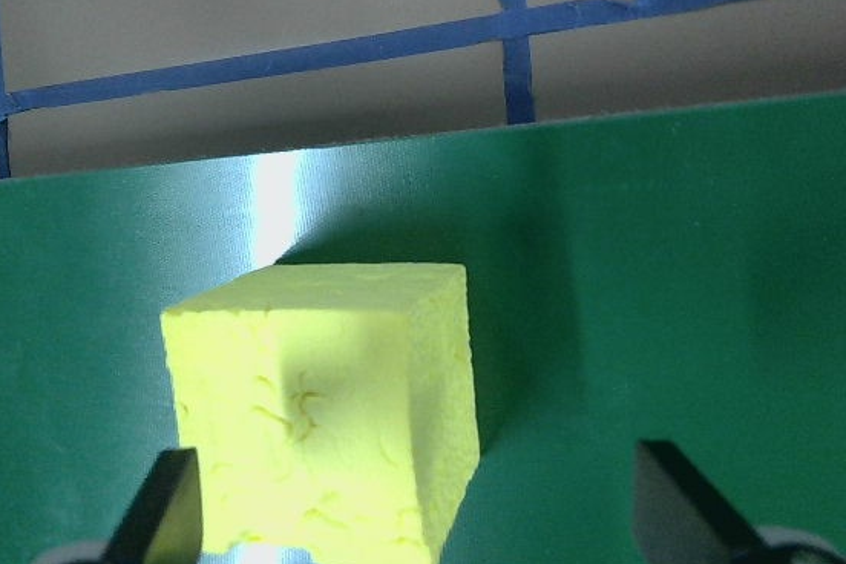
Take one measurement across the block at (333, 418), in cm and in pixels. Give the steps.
True size ~ 8.0 cm
Edge pixels: (177, 422), (476, 415)
Apparent size = sqrt((476 - 177)**2 + (422 - 415)**2) = 299 px
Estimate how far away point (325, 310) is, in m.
0.158
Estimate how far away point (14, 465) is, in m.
0.259
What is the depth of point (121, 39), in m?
0.315
